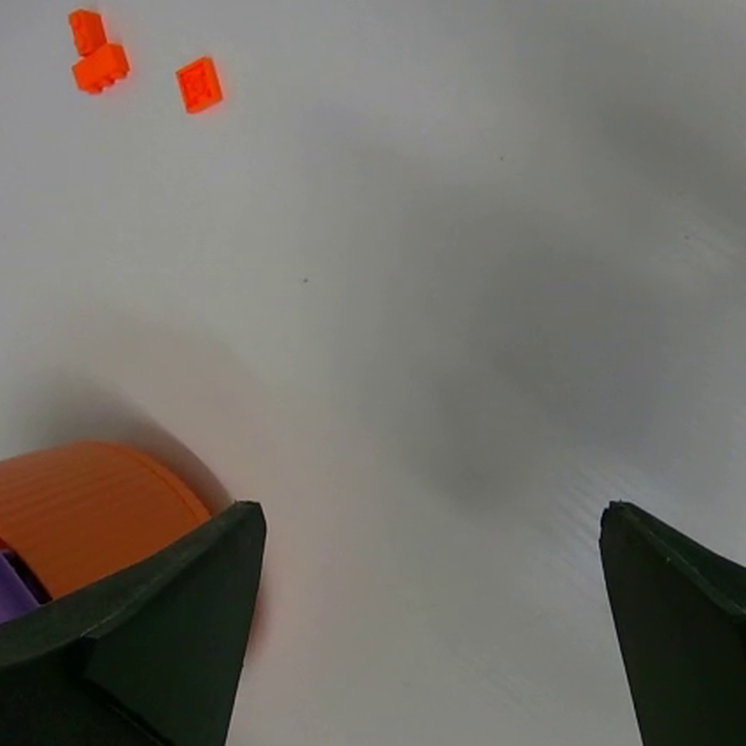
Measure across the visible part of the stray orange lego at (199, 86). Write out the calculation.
Physical size: about 1.7 cm
Opposite edges: (192, 63), (206, 107)
Size in pixels = sqrt((206 - 192)^2 + (107 - 63)^2) = 46 px
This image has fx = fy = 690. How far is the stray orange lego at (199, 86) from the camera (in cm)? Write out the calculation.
Depth = focal length * physical size / size in pixels = 690 * 1.7 / 46 = 25.5 cm
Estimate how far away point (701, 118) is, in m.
0.20
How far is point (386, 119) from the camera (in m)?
0.24
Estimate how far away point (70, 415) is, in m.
0.35
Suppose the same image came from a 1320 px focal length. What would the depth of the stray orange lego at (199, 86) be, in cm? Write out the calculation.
Depth = focal length * physical size / size in pixels = 1320 * 1.7 / 46 = 48.8 cm
